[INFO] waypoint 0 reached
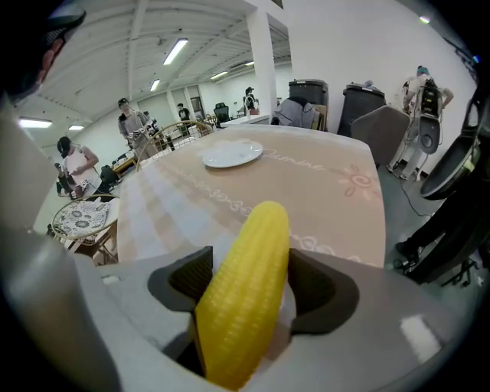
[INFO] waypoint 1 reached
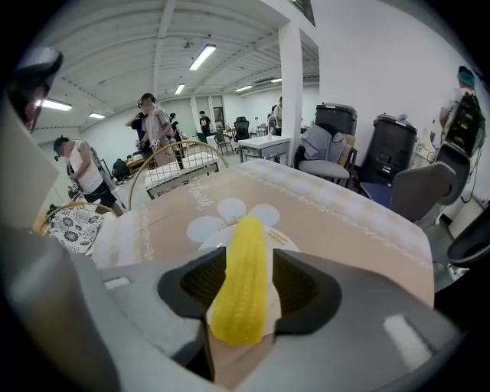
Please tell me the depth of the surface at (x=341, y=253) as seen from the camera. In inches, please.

~5.3 inches

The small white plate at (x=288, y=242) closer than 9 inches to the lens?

yes

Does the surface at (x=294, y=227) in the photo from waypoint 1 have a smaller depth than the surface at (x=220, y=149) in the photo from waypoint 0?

yes

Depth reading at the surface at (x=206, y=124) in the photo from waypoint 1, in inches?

~177.5 inches

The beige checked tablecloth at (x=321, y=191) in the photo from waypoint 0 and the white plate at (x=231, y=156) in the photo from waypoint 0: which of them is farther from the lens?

the white plate

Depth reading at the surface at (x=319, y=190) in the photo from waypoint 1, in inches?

~10.4 inches

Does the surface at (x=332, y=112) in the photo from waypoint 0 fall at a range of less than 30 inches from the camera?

no

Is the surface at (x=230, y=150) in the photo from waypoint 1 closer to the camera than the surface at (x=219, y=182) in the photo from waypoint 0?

no

